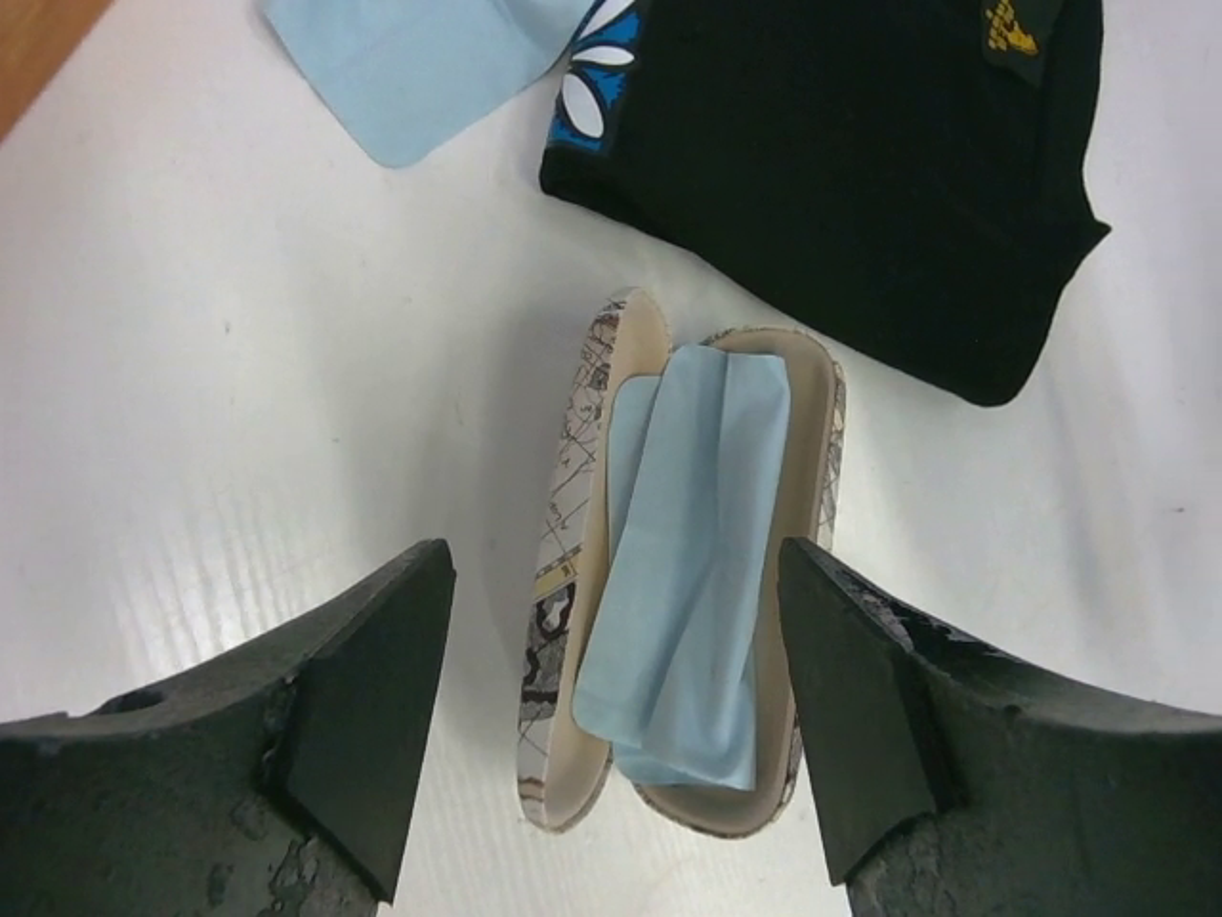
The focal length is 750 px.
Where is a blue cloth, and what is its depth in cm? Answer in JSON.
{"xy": [663, 688], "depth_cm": 23.8}
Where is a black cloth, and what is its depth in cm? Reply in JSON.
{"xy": [854, 157], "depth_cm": 26.9}
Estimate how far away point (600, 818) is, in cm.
25.0
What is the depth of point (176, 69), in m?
0.222
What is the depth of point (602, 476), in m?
0.236
